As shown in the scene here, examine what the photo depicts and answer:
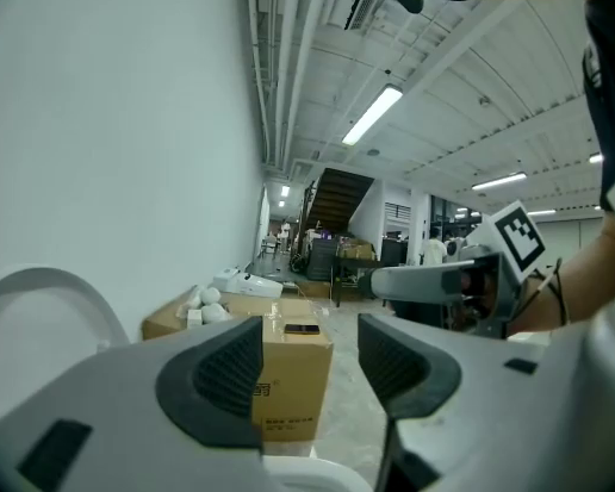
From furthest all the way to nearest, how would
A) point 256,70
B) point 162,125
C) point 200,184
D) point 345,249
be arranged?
1. point 345,249
2. point 256,70
3. point 200,184
4. point 162,125

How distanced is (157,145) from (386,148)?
3.317 metres

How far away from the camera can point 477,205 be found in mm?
3904

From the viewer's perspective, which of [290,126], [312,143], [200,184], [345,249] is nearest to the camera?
[200,184]

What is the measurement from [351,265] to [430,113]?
8.829 ft

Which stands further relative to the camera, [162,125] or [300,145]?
[300,145]

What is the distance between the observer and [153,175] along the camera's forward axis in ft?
1.787

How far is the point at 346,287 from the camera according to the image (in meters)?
3.380

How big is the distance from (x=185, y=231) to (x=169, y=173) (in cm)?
36.7

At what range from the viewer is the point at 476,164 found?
2.543 meters

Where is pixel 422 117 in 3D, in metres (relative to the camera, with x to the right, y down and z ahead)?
(1.579, -1.728, 1.822)

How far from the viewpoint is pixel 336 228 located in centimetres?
507.5

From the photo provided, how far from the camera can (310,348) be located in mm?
701

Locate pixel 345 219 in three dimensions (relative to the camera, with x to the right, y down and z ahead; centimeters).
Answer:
(105.7, -73.0, 493.9)

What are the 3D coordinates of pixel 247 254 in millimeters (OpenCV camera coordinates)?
(-1161, 173, 3402)

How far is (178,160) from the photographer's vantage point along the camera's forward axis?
687mm

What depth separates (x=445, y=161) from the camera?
8.980ft

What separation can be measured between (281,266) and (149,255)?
152.29 inches

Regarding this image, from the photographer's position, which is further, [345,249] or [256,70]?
[345,249]

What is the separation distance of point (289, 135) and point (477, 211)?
5.587 meters

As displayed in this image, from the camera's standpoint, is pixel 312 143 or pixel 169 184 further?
pixel 312 143

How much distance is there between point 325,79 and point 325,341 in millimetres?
2436

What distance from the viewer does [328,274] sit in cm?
357.4
